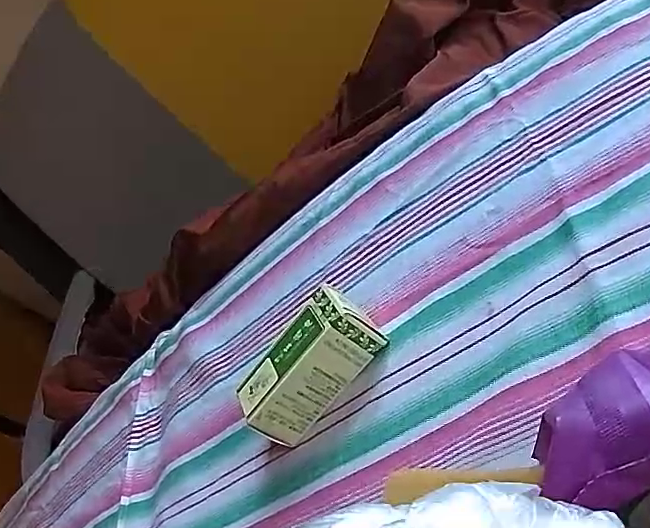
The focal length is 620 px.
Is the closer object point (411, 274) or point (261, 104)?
point (411, 274)

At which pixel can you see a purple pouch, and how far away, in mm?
[617, 439], 134 mm

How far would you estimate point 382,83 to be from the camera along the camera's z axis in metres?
0.520

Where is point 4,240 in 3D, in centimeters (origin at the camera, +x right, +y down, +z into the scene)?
(-69.3, -9.2, 120.5)

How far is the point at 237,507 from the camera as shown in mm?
299

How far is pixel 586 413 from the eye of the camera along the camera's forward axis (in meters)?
0.145

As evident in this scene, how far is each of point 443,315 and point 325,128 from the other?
13.98 inches

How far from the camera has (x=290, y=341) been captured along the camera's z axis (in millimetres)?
289

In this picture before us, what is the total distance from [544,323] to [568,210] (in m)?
0.056

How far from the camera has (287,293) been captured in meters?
0.379

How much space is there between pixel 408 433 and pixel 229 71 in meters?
0.774

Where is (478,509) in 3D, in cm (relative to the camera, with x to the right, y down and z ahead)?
(2.4, 3.9, 9.1)

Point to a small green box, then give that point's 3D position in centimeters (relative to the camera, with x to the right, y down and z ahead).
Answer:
(312, 379), at (-0.6, 5.2, 27.9)

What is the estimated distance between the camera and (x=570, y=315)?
0.213 meters

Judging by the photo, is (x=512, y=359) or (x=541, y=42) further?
(x=541, y=42)

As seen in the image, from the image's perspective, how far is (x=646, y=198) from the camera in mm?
216

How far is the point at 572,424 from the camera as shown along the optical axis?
145 millimetres

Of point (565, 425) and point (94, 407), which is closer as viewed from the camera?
point (565, 425)

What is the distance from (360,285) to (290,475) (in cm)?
10.6
